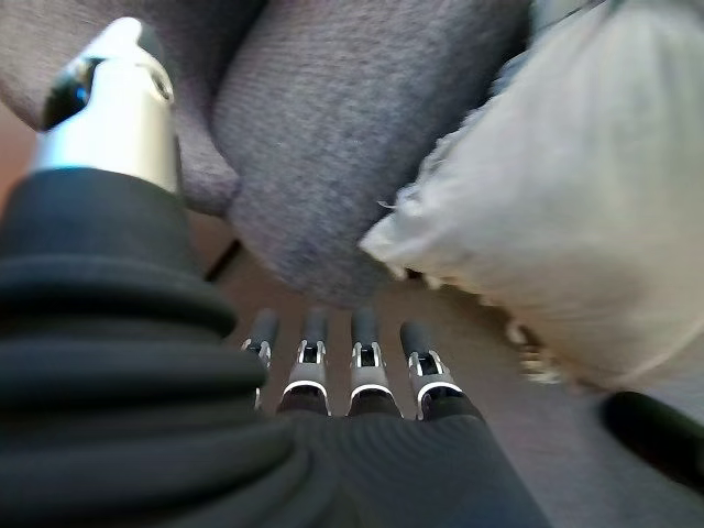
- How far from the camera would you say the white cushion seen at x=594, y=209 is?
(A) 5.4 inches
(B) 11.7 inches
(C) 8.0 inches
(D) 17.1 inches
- (B) 11.7 inches
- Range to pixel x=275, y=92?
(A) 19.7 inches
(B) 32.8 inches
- (A) 19.7 inches
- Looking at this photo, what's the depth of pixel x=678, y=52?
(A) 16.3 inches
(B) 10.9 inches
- (B) 10.9 inches
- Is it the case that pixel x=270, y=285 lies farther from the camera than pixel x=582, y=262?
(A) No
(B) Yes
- (B) Yes
